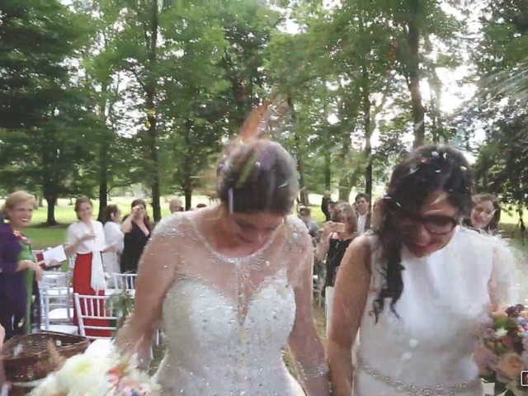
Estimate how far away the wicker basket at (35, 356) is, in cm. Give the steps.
Edge pixels: (1, 361), (88, 345)
Real size ≈ 36.6 cm
Apparent size = √((88 - 1)² + (361 - 345)²) = 88 px
Focal length ≈ 510 px
Depth = focal length × real size / apparent size = 510 × 36.6 / 88 = 212.1 cm
